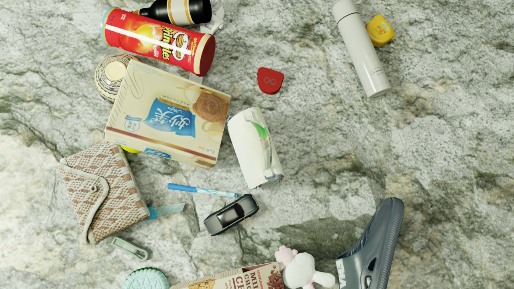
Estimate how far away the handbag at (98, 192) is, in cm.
70.8
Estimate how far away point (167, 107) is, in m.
0.68
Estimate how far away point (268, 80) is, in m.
0.78
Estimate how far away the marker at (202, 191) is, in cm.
74.4
